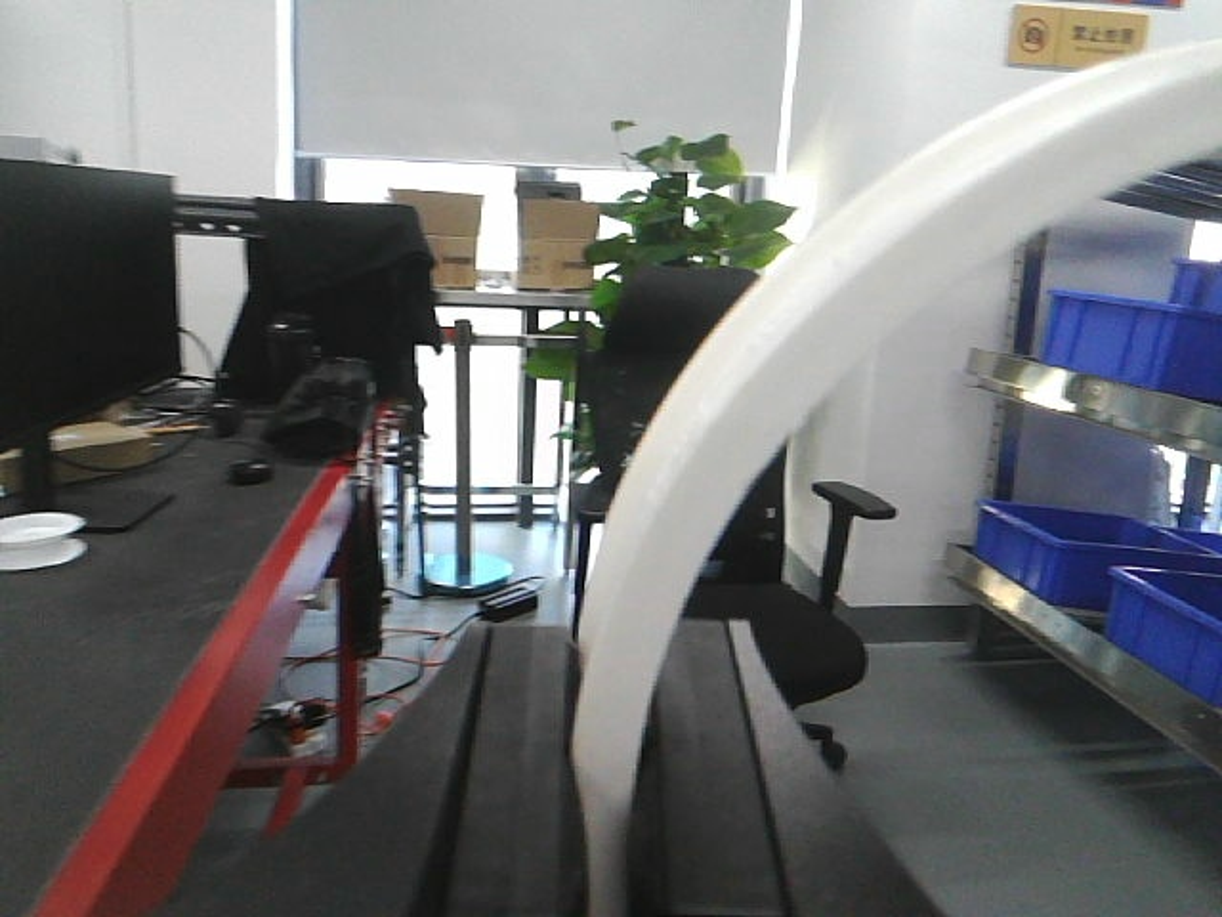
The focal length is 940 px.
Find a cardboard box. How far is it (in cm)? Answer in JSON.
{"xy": [558, 228], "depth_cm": 274.6}
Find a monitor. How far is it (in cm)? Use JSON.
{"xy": [86, 234], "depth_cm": 111.7}
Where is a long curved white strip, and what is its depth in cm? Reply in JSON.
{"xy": [1104, 125], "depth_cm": 7.7}
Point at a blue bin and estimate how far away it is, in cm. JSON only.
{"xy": [1165, 616], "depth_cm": 177.9}
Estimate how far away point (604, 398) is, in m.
1.941
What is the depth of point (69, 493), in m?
1.274
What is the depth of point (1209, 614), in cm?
187.3
